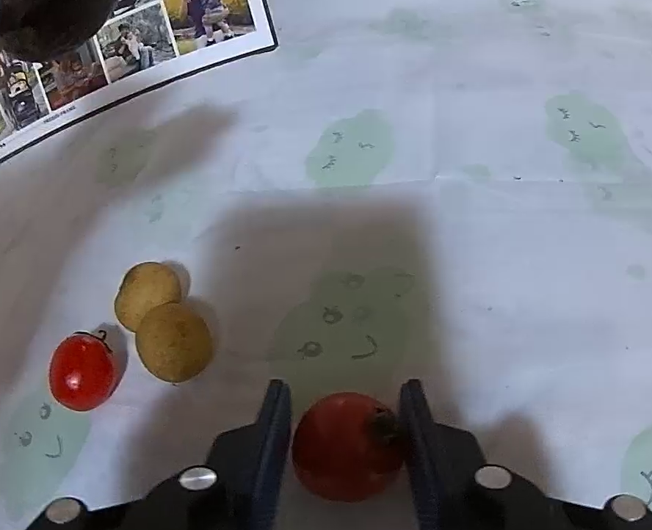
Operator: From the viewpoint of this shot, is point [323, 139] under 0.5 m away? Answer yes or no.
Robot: yes
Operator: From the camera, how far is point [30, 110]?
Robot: about 0.333 m
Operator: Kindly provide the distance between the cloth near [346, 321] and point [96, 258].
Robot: about 0.135 m
